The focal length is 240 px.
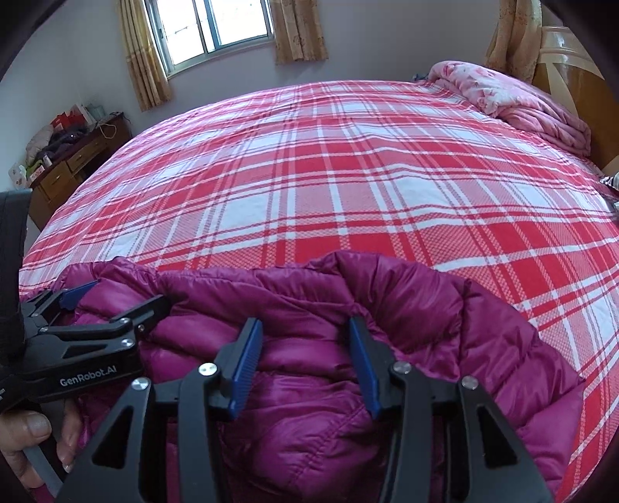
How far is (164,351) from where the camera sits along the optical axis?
11.1cm

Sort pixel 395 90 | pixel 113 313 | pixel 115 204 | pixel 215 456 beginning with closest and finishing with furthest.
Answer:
pixel 215 456
pixel 113 313
pixel 115 204
pixel 395 90

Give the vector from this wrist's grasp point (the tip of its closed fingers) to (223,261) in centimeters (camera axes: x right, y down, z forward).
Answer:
(-5.7, -3.8, 3.4)

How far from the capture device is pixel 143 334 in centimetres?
11.2

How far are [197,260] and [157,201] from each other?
156 millimetres

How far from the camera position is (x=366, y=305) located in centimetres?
11.5

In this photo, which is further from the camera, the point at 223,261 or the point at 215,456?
the point at 223,261

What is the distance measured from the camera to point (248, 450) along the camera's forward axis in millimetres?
80

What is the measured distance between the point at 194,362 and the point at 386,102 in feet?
1.875

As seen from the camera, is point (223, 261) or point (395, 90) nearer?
point (223, 261)

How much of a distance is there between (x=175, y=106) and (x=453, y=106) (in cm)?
203.1

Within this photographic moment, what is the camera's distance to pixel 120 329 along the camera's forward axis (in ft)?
0.319

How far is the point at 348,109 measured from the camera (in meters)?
0.389

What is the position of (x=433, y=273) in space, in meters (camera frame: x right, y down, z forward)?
(0.068, 0.005, 0.110)

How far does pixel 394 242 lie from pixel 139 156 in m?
0.660

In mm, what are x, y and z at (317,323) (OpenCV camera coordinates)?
(7, 29, 115)

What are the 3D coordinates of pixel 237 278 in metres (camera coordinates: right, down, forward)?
(-0.036, 0.008, 0.129)

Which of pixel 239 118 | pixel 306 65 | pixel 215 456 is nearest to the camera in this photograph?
pixel 215 456

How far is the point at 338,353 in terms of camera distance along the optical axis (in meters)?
0.107

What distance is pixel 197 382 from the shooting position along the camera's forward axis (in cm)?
6.6

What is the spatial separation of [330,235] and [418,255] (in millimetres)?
62

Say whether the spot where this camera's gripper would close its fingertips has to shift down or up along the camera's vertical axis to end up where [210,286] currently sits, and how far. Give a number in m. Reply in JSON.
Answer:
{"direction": "up", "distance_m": 0.024}

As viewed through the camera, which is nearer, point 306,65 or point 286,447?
point 286,447

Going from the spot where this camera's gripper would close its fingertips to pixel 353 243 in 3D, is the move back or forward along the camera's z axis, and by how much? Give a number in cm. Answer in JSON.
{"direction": "forward", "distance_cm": 2.7}

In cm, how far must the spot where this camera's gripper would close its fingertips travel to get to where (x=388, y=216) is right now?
10.5

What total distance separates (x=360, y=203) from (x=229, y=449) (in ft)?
0.617

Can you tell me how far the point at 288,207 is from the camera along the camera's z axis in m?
0.192
